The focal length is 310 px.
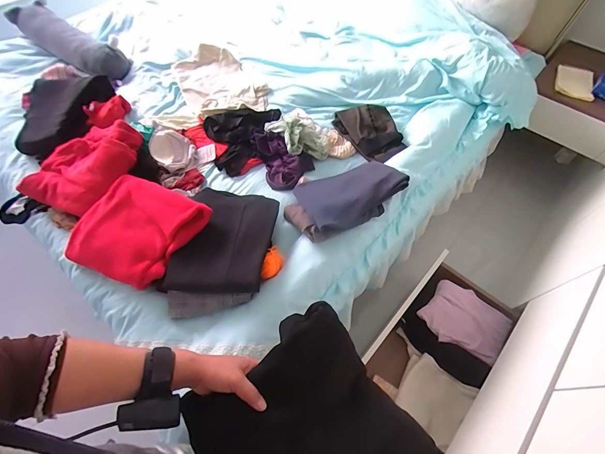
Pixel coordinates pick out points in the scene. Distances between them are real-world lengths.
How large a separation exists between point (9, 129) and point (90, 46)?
42.5 cm

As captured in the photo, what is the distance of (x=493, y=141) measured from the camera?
1361 mm

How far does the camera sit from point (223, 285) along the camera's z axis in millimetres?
764

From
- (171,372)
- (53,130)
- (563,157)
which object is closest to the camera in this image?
(171,372)

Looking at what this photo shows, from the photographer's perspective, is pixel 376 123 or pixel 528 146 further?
pixel 528 146

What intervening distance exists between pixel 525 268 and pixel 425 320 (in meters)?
0.67

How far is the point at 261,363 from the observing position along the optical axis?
0.44 m

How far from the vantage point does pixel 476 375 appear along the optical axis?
1.07m

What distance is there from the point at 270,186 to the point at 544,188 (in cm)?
190.5

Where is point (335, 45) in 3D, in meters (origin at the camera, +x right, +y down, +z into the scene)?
(0.153, -0.833, 1.413)

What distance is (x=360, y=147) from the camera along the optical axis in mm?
1082

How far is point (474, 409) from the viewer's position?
90.2cm

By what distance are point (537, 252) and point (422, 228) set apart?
598mm

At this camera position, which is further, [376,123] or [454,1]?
[454,1]

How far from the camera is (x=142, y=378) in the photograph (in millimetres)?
389

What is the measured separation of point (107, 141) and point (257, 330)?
0.71m

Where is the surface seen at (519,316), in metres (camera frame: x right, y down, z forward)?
(0.758, 0.311, 1.076)

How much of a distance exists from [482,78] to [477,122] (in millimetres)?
154

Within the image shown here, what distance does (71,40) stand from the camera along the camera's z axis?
44.13 inches

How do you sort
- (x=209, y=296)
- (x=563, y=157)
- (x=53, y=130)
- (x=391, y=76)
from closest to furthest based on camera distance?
1. (x=209, y=296)
2. (x=53, y=130)
3. (x=391, y=76)
4. (x=563, y=157)

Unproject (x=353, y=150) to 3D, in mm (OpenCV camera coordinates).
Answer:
(179, -270, 1083)

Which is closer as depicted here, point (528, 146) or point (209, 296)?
point (209, 296)

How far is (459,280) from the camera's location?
3.871 ft
